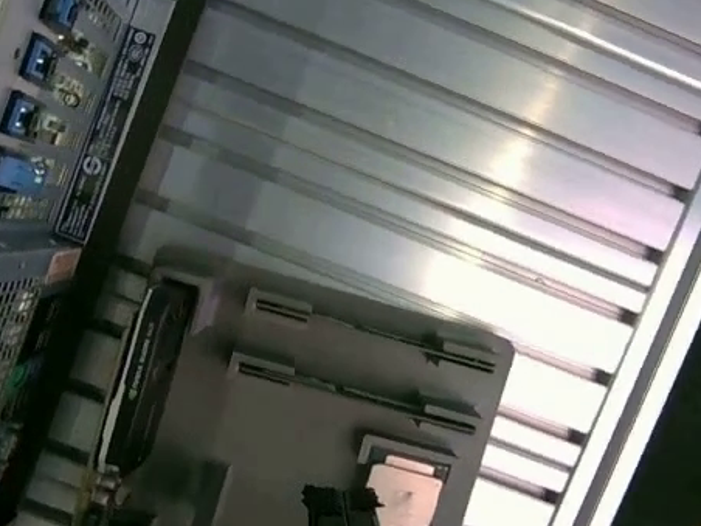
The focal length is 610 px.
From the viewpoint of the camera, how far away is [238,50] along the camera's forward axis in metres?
0.347

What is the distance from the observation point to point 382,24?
354 mm

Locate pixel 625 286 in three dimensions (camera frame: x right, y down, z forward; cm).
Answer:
(16.5, 1.4, 37.8)

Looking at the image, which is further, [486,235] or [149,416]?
[486,235]

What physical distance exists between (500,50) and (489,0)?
0.029 meters

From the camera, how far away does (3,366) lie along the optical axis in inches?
10.96

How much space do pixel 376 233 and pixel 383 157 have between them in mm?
44

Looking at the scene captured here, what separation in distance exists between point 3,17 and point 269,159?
18.4 centimetres

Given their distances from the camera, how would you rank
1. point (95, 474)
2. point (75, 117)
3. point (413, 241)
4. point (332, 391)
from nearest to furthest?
point (95, 474) → point (75, 117) → point (332, 391) → point (413, 241)

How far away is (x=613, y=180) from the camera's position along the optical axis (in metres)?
0.373

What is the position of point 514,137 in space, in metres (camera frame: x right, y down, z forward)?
(0.095, -0.073, 0.366)

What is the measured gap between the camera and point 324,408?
35.3 cm

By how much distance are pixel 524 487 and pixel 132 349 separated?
0.829 ft

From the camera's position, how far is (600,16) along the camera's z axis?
366mm

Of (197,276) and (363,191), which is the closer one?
(197,276)

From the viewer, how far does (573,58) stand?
36.6 cm

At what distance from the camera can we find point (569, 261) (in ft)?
1.226

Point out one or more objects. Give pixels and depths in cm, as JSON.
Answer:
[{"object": "processor", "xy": [407, 489], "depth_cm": 34.9}]
